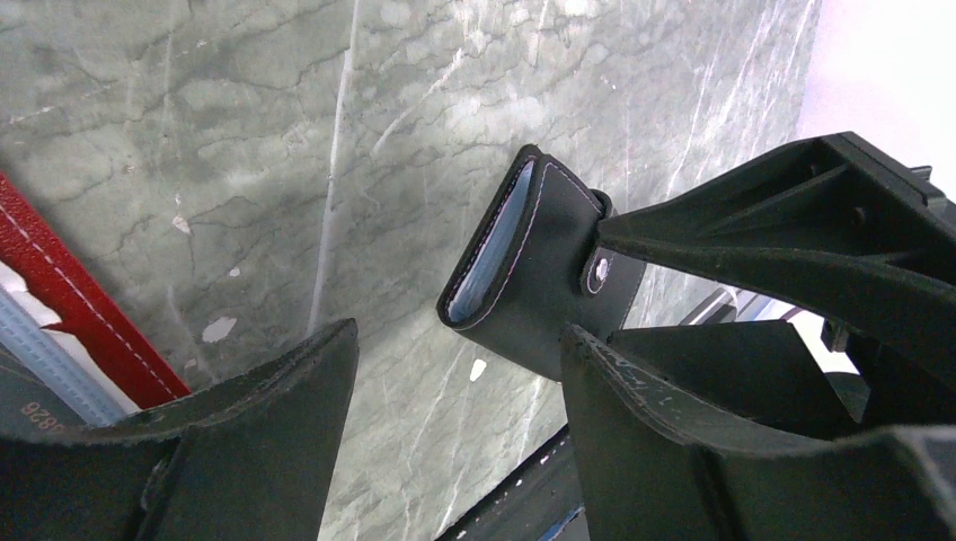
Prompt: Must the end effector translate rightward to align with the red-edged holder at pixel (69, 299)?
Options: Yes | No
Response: No

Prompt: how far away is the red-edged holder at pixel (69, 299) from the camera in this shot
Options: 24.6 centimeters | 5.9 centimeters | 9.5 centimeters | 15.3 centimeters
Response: 9.5 centimeters

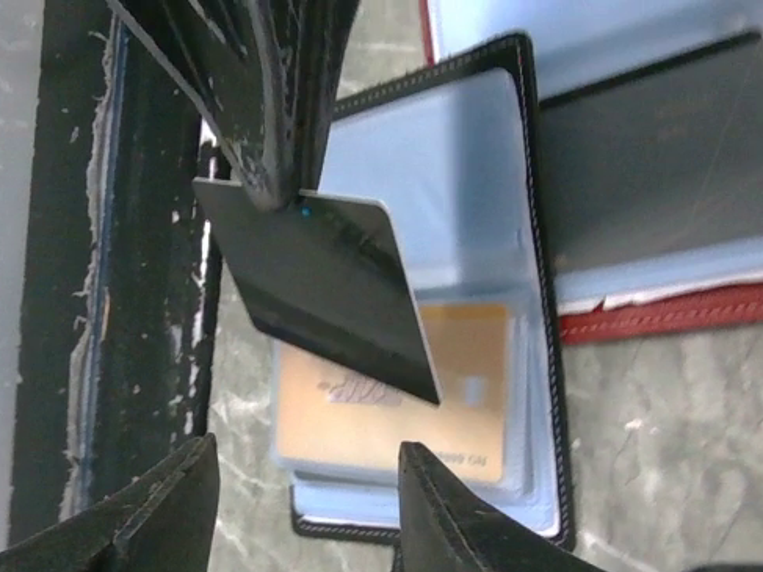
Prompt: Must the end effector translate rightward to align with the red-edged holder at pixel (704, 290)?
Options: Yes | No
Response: Yes

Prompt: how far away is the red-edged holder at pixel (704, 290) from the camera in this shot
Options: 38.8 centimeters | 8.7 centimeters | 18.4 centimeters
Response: 18.4 centimeters

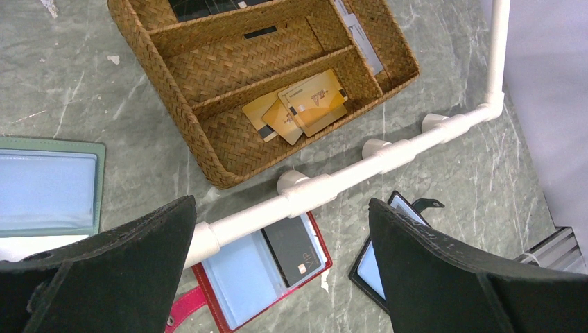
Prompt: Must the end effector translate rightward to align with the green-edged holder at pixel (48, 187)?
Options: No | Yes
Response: No

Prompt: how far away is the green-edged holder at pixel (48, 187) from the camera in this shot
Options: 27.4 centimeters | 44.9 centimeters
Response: 27.4 centimeters

